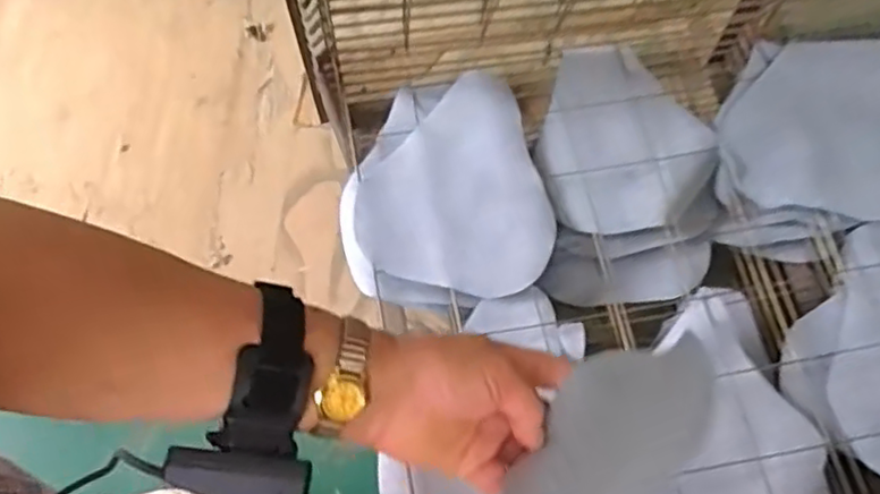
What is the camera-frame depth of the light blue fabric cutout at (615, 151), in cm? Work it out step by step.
Edge pixels: (626, 47), (626, 233)
Real size across the line of sight ~ 25.7 cm
Size in pixels = 233 - 47 = 186 px
Focal length ~ 730 px
Depth = focal length * real size / size in pixels = 730 * 25.7 / 186 = 100.9 cm
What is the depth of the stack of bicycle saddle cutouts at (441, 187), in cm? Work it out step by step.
Edge pixels: (473, 71), (473, 296)
Real size across the line of sight ~ 29.0 cm
Size in pixels = 296 - 71 = 225 px
Depth = focal length * real size / size in pixels = 730 * 29.0 / 225 = 94.1 cm
